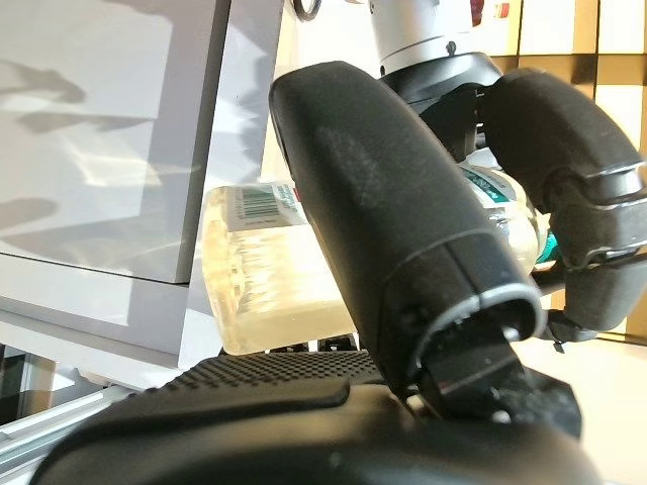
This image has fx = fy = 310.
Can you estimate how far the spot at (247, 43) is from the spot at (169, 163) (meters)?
around 0.088 meters
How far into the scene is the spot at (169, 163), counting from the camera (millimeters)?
around 201 millimeters
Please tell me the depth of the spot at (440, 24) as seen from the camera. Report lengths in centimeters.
around 14.5 centimeters
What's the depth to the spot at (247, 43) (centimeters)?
around 18.1 centimeters
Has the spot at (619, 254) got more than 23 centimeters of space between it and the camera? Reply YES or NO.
NO
